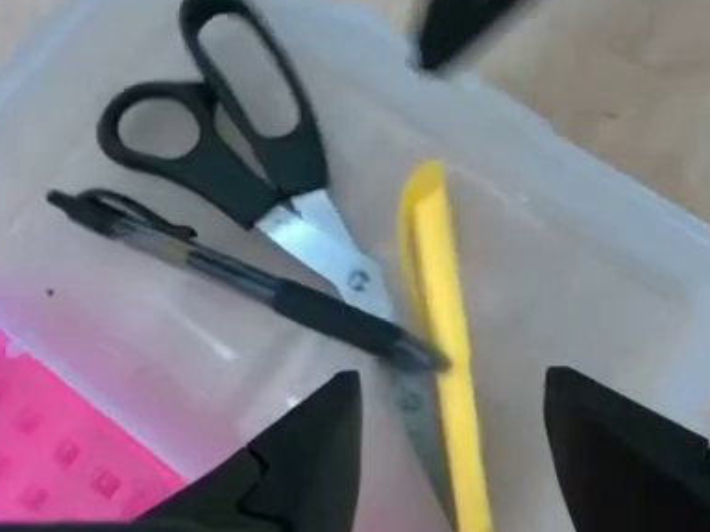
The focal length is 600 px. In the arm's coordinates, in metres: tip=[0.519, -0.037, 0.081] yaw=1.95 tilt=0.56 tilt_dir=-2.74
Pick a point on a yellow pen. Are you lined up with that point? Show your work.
Yellow pen: pixel (446, 370)
Spot straight below the gripper: (434, 397)
Offset right in the image ≈ 0.003 m
Offset up in the image ≈ 0.007 m
Image right, in the arm's axes = (cos(yaw), sin(yaw)) = (cos(1.95), sin(1.95)) = (-0.370, 0.929)
Image up, in the arm's axes = (-sin(yaw), cos(yaw)) = (-0.929, -0.370)
Move = offset right * image right + offset up * image up = 0.003 * (-0.370, 0.929) + 0.007 * (-0.929, -0.370) = (-0.008, 0.000) m
Goal = tip + move = (0.519, -0.037) + (-0.008, 0.000) = (0.511, -0.037) m
Distance to move = sqrt((-0.008)^2 + 0.000^2) = 0.008 m
Lined up (within 0.02 m)? 0.008 < 0.02, so yes
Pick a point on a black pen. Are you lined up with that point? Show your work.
Black pen: pixel (244, 287)
Spot straight below the gripper: (434, 397)
Offset right in the image ≈ -0.057 m
Offset up in the image ≈ 0.033 m
Image right, in the arm's axes = (cos(yaw), sin(yaw)) = (cos(1.95), sin(1.95)) = (-0.370, 0.929)
Image up, in the arm's axes = (-sin(yaw), cos(yaw)) = (-0.929, -0.370)
Move = offset right * image right + offset up * image up = -0.057 * (-0.370, 0.929) + 0.033 * (-0.929, -0.370) = (-0.010, -0.065) m
Goal = tip + move = (0.519, -0.037) + (-0.010, -0.065) = (0.509, -0.102) m
Distance to move = sqrt((-0.010)^2 + (-0.065)^2) = 0.066 m
Lined up (within 0.02 m)? 0.066 >= 0.02, so no
